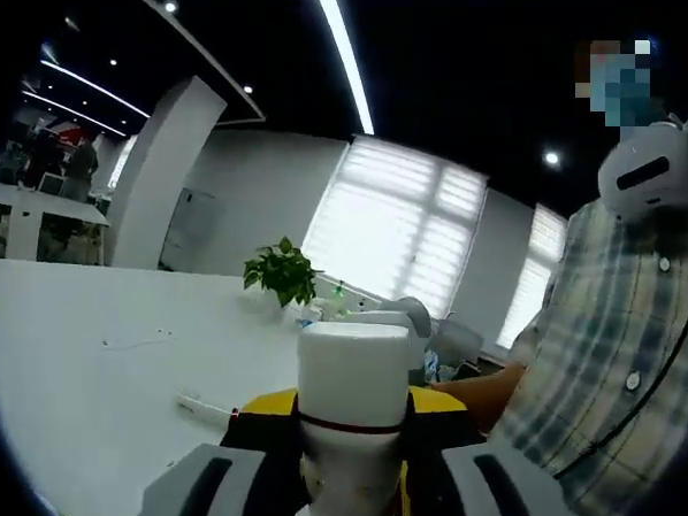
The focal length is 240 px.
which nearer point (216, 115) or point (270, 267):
Point (270, 267)
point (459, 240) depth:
8 ft
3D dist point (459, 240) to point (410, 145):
4 ft
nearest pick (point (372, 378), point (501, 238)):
Point (372, 378)
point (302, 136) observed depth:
9 ft
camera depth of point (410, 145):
9 ft
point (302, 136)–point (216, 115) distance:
4 ft
